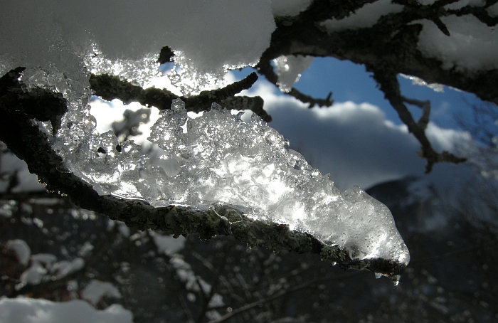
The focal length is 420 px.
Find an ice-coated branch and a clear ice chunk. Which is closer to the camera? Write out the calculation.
Ice-coated branch: pixel (166, 97), depth ≈ 20.6 cm
Clear ice chunk: pixel (266, 183), depth ≈ 17.2 cm
Comparison: 17.2 < 20.6
Closer: clear ice chunk
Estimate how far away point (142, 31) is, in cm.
19.4
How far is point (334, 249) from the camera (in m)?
0.161
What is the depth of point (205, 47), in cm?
20.1
